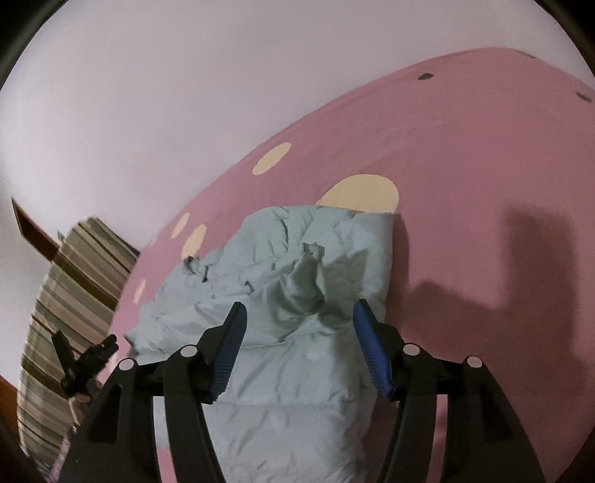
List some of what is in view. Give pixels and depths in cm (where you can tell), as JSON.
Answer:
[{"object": "striped cushion", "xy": [67, 297]}, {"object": "pale blue puffer jacket", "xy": [297, 282], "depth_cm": 17.0}]

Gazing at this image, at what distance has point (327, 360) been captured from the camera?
0.456ft

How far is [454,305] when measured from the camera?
12.4 cm

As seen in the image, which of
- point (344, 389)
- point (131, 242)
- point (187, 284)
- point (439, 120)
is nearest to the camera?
point (344, 389)

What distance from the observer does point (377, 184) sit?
0.770 ft

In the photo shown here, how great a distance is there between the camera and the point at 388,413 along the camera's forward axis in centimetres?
11.0

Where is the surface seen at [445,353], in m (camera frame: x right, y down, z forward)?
(0.090, 0.064, 0.111)

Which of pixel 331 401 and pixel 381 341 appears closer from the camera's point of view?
pixel 381 341

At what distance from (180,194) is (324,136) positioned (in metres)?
0.64

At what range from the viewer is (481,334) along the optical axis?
0.10 m

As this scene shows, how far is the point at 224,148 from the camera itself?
2.081ft

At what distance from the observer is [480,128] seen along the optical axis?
179mm

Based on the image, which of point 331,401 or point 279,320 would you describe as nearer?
point 331,401

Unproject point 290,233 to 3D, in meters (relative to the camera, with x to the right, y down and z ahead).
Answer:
(-0.014, -0.020, 0.266)

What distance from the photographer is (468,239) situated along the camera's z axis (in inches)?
5.51

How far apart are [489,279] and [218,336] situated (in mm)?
165

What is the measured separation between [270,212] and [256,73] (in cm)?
45.3

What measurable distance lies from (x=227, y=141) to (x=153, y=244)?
0.60m
